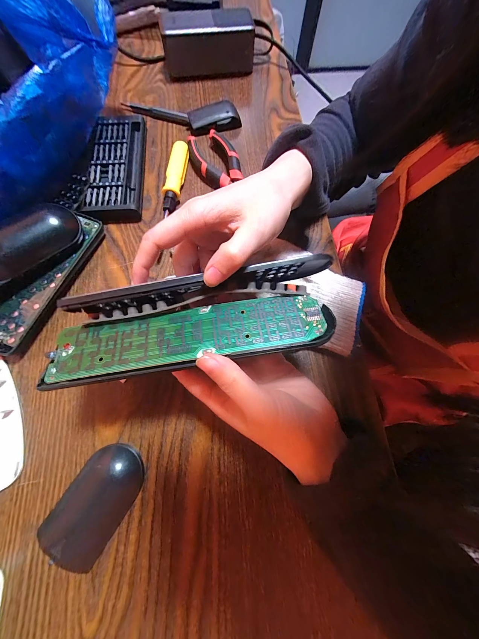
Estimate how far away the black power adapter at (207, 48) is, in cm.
35.3
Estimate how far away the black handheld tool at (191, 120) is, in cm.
32.4
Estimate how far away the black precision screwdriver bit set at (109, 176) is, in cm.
28.9
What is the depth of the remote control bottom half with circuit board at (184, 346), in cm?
16.2
